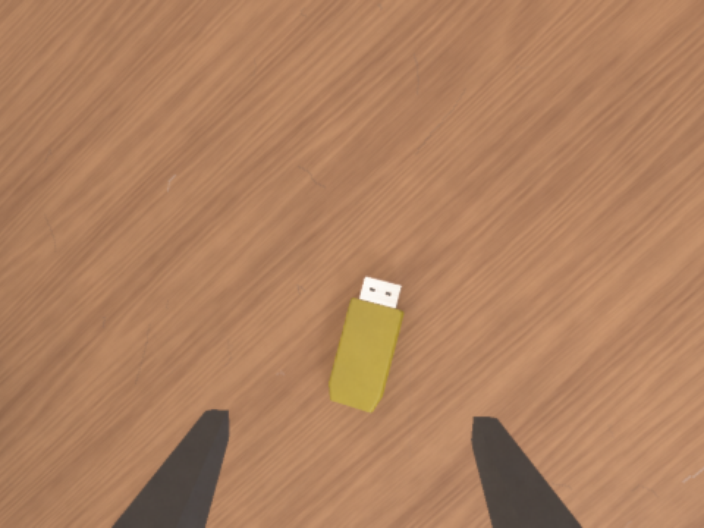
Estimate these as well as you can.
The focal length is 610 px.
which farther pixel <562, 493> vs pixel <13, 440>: pixel <13, 440>
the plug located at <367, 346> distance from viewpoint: 22.8 cm
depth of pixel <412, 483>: 22.8 cm
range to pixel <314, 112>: 24.9 cm
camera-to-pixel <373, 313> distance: 22.9 cm
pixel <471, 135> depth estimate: 23.6 cm
